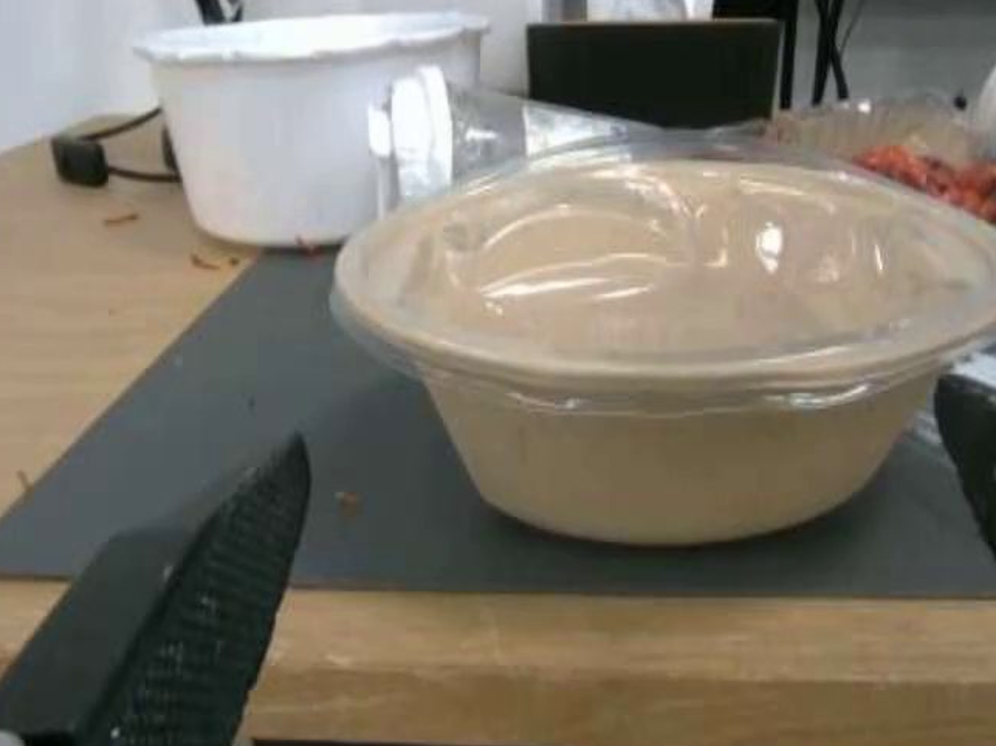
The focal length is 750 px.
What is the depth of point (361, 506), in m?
0.257
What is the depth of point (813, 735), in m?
0.200
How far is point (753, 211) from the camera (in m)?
0.284
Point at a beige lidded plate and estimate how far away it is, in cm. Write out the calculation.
Location: (679, 325)
Endpoints: (676, 152), (693, 543)
Span in pixels = √((693 − 676)² + (543 − 152)²) = 391 px
True span ≈ 12.8 cm
Distance = focal length × true span / span in pixels = 750 × 12.8 / 391 = 24.6 cm
